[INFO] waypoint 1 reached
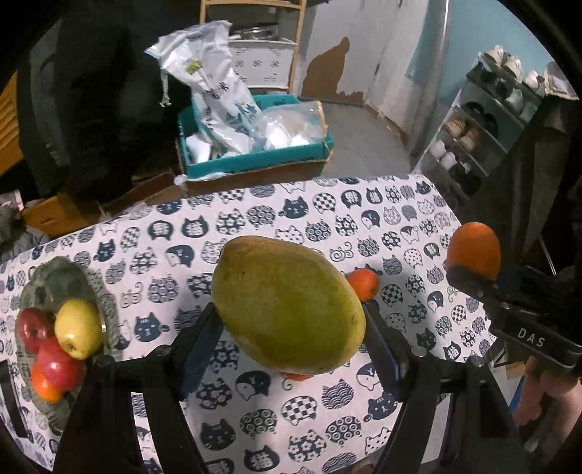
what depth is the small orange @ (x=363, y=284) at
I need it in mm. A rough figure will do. 271mm
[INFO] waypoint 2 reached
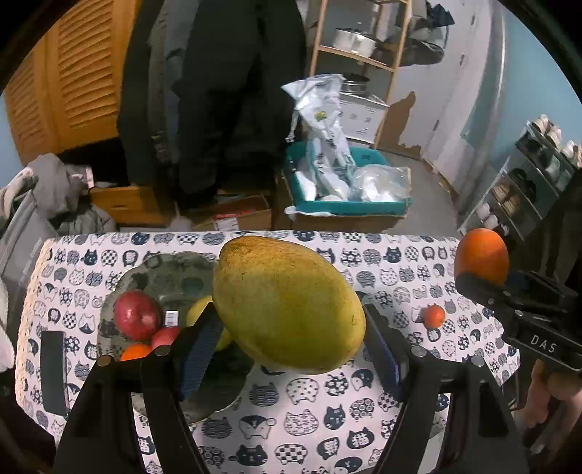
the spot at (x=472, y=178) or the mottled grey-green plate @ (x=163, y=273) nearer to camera the mottled grey-green plate @ (x=163, y=273)
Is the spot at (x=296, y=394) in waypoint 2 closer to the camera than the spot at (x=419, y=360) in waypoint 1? no
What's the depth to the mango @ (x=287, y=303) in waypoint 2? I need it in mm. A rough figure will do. 84mm
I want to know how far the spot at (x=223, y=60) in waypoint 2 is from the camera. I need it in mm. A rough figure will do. 328mm
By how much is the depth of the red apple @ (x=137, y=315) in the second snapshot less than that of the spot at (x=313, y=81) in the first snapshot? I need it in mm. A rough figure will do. 1060mm
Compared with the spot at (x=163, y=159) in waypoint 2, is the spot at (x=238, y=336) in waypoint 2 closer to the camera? yes
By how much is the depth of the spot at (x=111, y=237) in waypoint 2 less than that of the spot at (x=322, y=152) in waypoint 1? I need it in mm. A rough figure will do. 169mm
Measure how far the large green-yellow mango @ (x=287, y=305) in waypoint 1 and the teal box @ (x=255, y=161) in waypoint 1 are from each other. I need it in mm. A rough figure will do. 418mm
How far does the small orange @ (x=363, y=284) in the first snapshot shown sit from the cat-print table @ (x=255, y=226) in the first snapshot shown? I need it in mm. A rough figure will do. 167mm
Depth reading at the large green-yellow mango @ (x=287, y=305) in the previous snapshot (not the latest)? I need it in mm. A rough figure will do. 83mm
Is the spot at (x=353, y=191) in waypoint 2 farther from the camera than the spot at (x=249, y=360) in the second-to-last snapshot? yes
